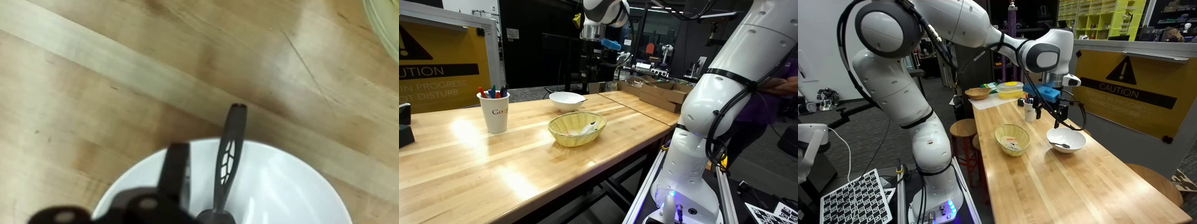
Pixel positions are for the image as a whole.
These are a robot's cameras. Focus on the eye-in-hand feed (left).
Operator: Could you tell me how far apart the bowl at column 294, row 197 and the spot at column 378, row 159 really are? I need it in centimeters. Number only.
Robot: 7.9
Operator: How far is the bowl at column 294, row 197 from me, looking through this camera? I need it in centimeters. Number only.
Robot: 32.8
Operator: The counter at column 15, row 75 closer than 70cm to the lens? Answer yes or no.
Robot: Yes
